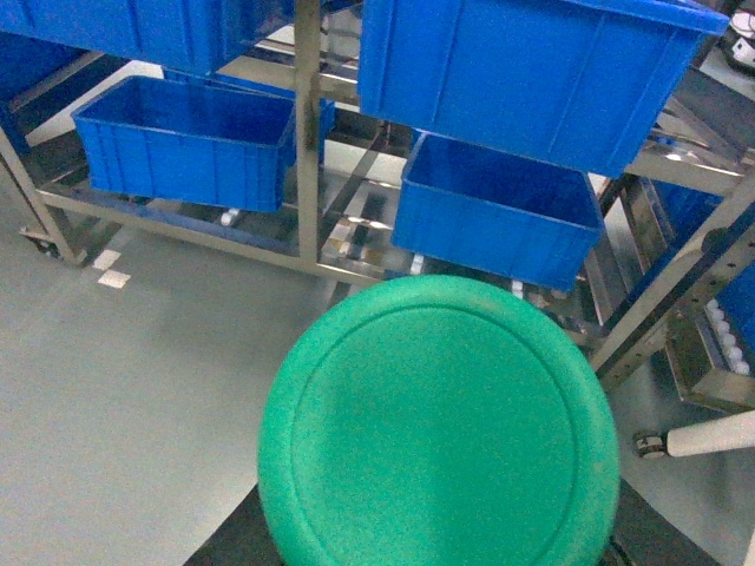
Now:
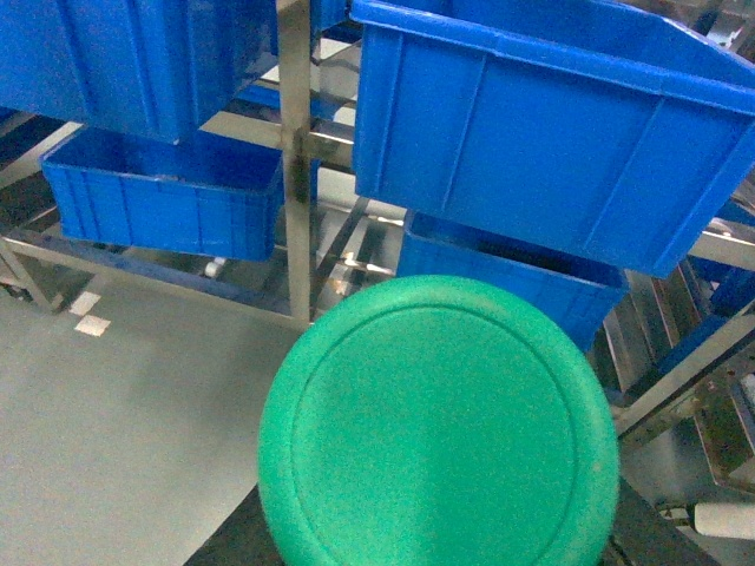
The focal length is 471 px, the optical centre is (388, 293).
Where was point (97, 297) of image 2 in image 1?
[117, 254]
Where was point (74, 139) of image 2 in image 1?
[105, 97]
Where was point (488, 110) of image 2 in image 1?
[467, 30]
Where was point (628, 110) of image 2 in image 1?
[577, 25]
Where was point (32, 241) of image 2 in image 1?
[63, 193]
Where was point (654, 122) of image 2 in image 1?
[598, 35]
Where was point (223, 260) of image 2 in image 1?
[237, 210]
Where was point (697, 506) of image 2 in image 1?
[670, 432]
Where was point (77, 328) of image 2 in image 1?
[100, 281]
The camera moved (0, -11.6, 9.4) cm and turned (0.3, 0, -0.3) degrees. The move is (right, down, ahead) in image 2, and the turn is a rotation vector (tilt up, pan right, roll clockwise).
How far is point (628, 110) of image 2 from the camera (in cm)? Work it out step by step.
Match in image 1: (577, 25)
Lens distortion: small
With the camera's turn undone = (577, 25) rotated by (-0.3, 0, 0.3) degrees = (578, 29)
Shift in y = 29 - 110 = -81 px
Pixels from centre = 29 - 293 = -264 px
Depth = (focal length * move down - pixels from centre * move ahead) / shift = (471 * (-11.6) - (-264) * 9.4) / (-81) = (-5463.6 - (-2481.6)) / (-81) = -2982 / (-81) = 36.8 cm
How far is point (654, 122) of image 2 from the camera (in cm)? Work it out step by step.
Match in image 1: (598, 35)
Lens distortion: small
With the camera's turn undone = (598, 35) rotated by (-0.3, 0, 0.3) degrees = (599, 39)
Shift in y = 39 - 122 = -83 px
Pixels from centre = 39 - 293 = -254 px
Depth = (focal length * move down - pixels from centre * move ahead) / shift = (471 * (-11.6) - (-254) * 9.4) / (-83) = (-5463.6 - (-2387.6)) / (-83) = -3076 / (-83) = 37.1 cm
